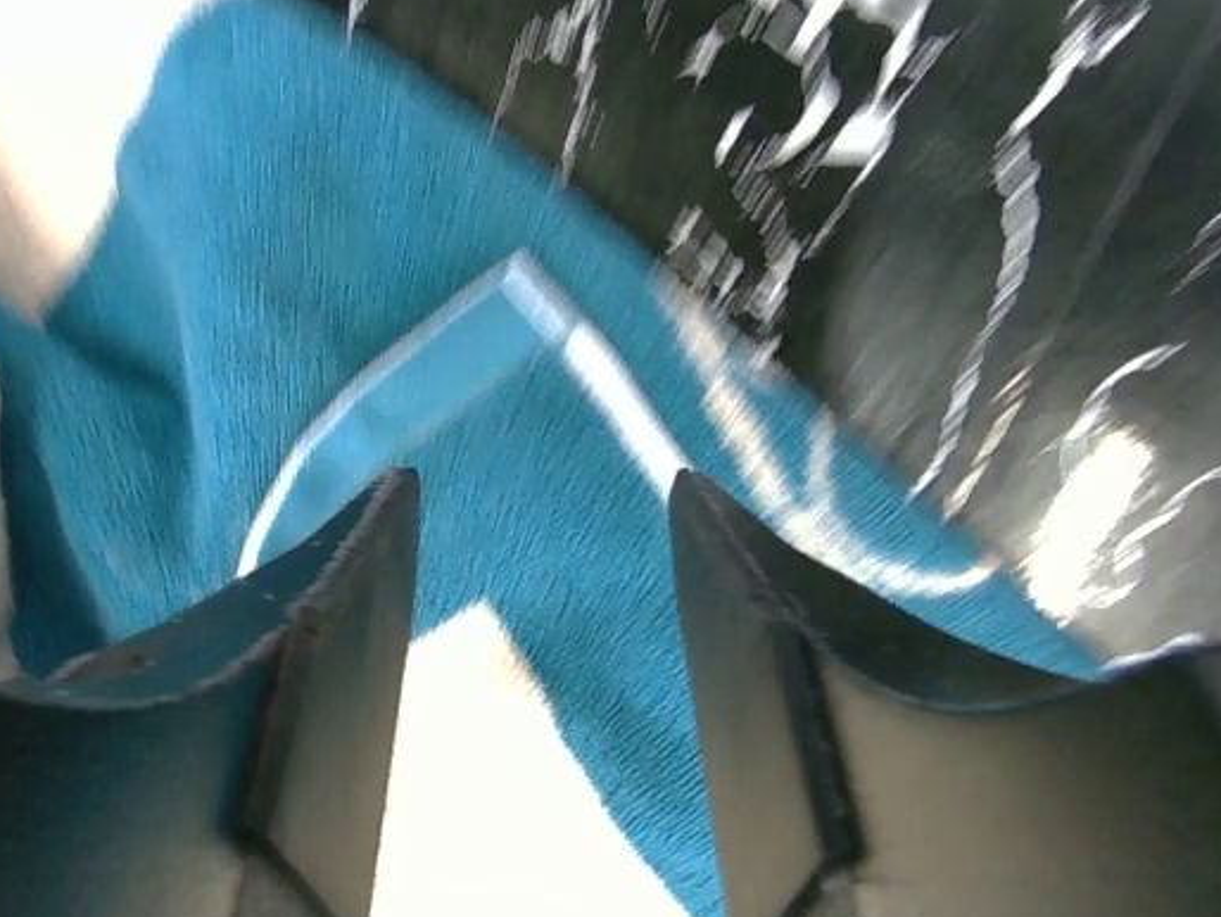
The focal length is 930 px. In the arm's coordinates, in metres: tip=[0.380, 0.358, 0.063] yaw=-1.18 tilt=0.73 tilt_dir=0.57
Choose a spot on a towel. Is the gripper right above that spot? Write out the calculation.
Towel: at (262, 276)
Where the gripper would land: (573, 442)
Offset right in the image ≈ -0.057 m
Offset up in the image ≈ 0.033 m
Image right, in the arm's axes = (cos(yaw), sin(yaw)) = (cos(-1.18), sin(-1.18)) = (0.381, -0.925)
Image up, in the arm's axes = (-sin(yaw), cos(yaw)) = (0.925, 0.381)
Move = offset right × image right + offset up × image up = -0.057 × (0.381, -0.925) + 0.033 × (0.925, 0.381) = (0.009, 0.065) m
Goal = tip + move = (0.380, 0.358) + (0.009, 0.065) = (0.389, 0.423) m
Length of the move = √(0.009² + 0.065²) = 0.066 m
Lined up (within 0.02 m)? 0.066 ≥ 0.02, so no
